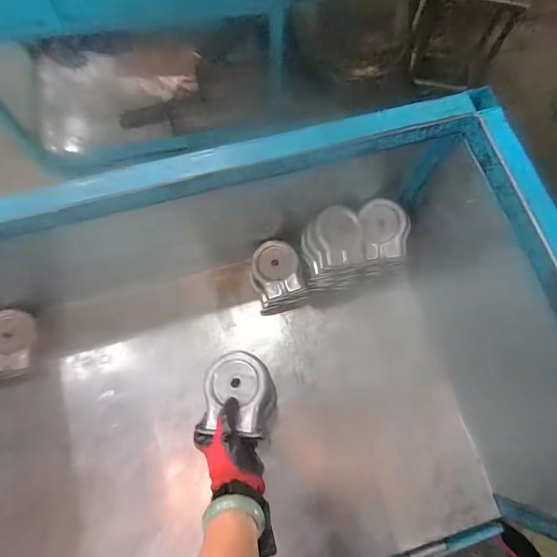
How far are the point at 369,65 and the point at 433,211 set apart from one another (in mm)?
1506

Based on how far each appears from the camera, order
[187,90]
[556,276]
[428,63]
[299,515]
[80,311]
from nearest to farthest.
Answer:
1. [556,276]
2. [299,515]
3. [80,311]
4. [187,90]
5. [428,63]

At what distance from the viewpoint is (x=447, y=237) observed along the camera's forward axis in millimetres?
805

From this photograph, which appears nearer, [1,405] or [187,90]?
[1,405]

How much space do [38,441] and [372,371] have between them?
2.171ft

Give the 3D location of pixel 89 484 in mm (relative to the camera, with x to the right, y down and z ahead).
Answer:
(-351, 383, 717)

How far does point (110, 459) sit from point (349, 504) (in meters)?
0.47

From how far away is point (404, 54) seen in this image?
1894mm

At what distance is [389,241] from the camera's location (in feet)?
2.45

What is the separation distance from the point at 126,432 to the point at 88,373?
14.2cm

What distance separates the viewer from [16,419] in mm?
736

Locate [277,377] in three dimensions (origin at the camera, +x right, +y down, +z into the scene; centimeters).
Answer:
(-0.2, 20.6, 79.8)

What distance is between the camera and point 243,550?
15.99 inches

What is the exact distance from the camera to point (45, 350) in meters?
0.77

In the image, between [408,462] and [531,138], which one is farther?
[531,138]

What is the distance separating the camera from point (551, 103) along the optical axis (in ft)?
6.86

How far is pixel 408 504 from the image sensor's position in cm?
73.3

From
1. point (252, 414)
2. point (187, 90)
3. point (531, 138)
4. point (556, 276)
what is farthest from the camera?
point (531, 138)

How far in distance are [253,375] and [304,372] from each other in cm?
23.2

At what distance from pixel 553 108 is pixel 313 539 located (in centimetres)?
243.9

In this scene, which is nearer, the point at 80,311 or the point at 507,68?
the point at 80,311

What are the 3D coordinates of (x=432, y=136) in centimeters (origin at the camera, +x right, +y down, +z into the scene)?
(22.1, -20.3, 55.1)

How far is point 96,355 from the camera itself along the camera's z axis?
79.7 centimetres
